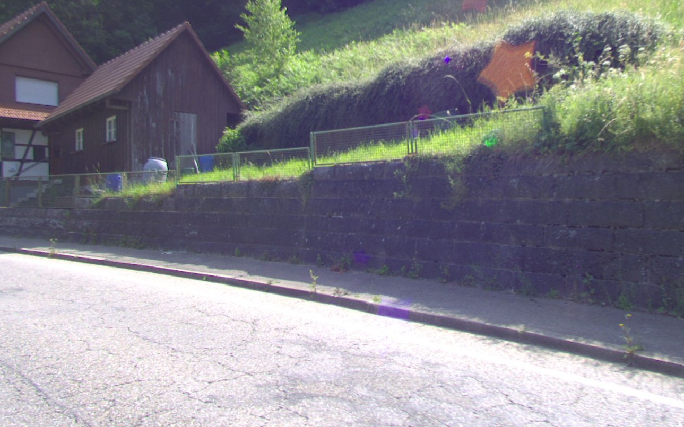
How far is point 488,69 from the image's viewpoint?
417 inches

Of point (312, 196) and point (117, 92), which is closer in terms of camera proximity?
point (312, 196)

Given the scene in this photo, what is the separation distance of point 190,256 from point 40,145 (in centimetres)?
1542

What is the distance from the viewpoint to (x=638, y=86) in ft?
21.4

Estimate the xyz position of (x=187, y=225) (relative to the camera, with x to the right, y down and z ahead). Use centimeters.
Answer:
(-330, 23, 1176)

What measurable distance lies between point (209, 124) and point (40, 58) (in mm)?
10197

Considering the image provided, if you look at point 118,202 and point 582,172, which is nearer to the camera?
point 582,172

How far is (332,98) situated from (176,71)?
19.0ft

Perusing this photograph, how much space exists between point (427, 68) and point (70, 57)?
18.4m

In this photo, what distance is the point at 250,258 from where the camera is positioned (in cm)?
1025

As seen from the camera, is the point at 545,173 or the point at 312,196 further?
the point at 312,196

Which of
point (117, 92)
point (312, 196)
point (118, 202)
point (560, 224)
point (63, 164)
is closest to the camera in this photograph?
point (560, 224)

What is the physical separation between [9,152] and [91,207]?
34.8 ft

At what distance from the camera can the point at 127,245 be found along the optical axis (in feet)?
42.2

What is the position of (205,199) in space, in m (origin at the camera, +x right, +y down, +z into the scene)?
(-2.88, -0.29, 11.57)

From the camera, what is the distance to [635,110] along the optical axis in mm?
5903

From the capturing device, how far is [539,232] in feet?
21.2

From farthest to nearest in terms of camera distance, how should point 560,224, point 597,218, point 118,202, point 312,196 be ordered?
1. point 118,202
2. point 312,196
3. point 560,224
4. point 597,218

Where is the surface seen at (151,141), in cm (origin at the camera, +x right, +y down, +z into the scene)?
(-570, -215, 1643)

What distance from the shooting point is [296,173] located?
10.2 metres

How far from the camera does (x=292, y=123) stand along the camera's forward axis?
15178mm

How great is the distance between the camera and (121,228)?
1323cm

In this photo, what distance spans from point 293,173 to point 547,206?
523 centimetres
